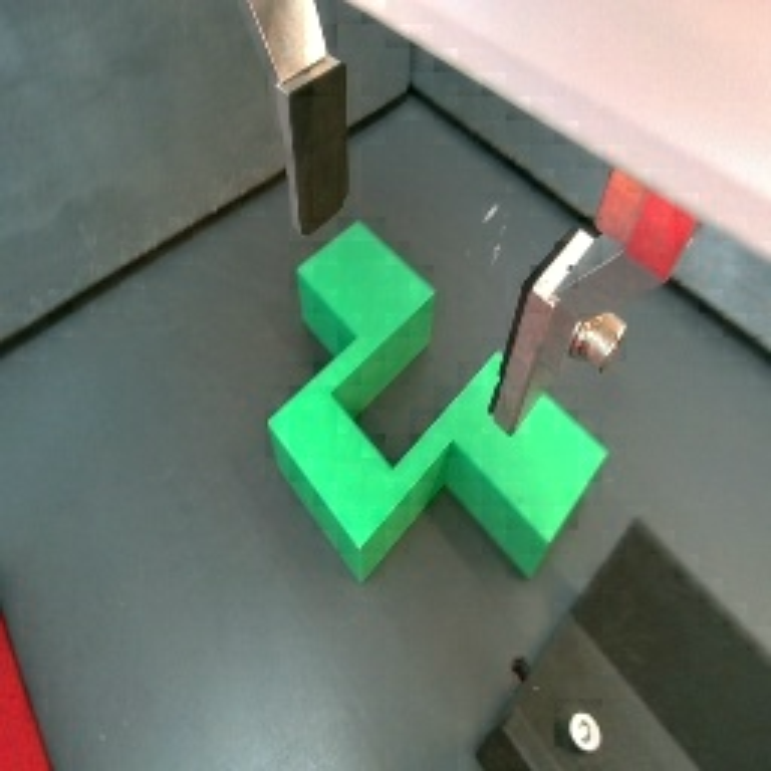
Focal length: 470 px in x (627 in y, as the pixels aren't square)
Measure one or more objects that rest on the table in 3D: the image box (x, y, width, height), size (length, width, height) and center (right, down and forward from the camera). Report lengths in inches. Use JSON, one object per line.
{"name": "green plastic block", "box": [268, 223, 337, 358], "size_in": [6.1, 4.0, 1.2], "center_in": [0.2, 0.5, 8.9]}

